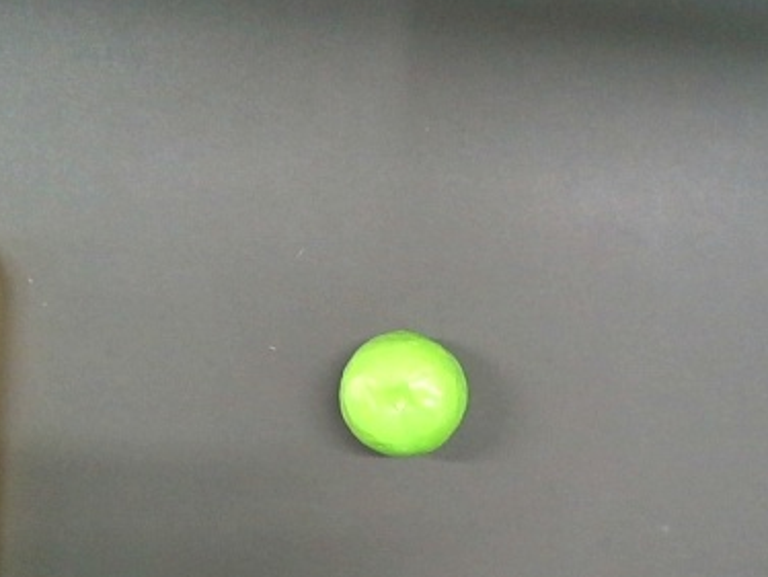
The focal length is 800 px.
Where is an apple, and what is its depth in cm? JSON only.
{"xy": [401, 393], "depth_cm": 46.0}
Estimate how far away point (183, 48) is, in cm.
49.8
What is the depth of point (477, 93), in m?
0.501
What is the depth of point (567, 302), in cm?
51.9
